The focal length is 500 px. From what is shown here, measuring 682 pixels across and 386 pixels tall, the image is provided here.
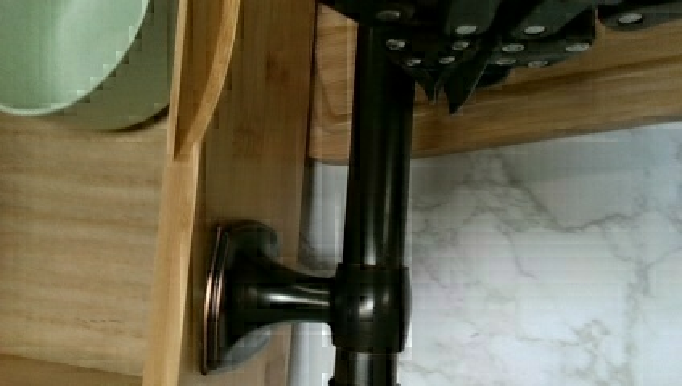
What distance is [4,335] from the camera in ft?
0.995

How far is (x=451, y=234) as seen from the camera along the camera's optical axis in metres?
0.249

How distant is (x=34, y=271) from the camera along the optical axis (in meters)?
0.302

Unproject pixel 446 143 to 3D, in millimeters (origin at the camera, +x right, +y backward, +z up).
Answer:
(48, -243, 21)

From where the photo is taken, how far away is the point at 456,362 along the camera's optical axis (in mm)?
243

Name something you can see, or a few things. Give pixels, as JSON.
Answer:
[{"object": "bar", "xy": [378, 201]}]

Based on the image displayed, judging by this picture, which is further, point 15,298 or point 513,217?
point 15,298

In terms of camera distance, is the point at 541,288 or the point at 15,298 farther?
the point at 15,298

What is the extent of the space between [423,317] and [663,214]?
12.0cm

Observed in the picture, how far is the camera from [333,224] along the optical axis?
0.264 meters

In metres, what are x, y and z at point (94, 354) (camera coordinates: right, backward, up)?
(-0.146, -0.287, -0.096)

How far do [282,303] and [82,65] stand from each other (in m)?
0.218

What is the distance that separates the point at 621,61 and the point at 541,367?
145 mm

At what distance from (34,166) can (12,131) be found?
30mm

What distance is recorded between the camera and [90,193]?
29.6 centimetres

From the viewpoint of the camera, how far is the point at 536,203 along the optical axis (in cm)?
24.1

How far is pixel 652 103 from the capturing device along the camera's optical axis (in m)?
0.223
